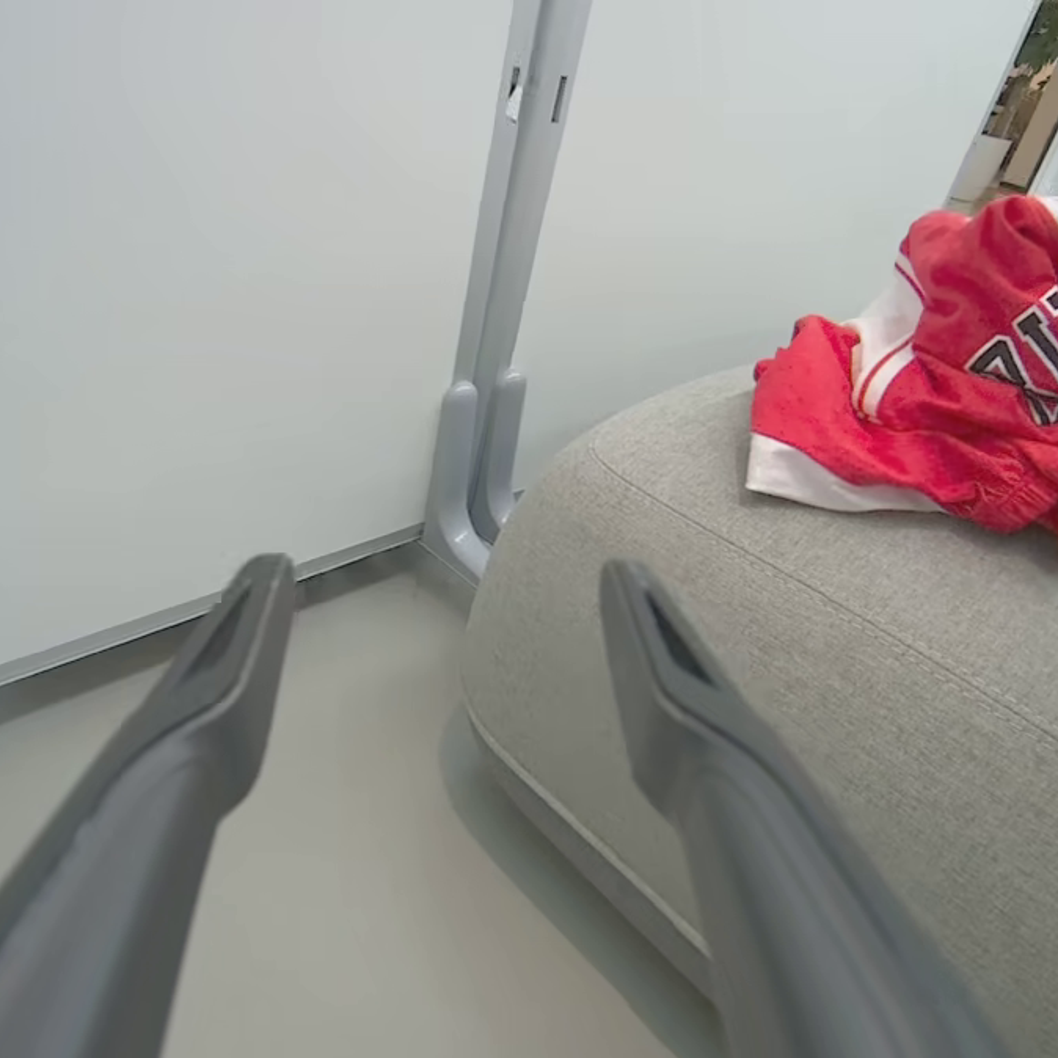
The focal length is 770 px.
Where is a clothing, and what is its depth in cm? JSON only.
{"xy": [988, 424], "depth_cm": 35.8}
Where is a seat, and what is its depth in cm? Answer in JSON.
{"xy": [988, 754], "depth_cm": 31.3}
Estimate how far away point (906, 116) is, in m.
1.01
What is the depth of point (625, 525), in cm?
42.8
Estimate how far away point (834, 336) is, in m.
0.42
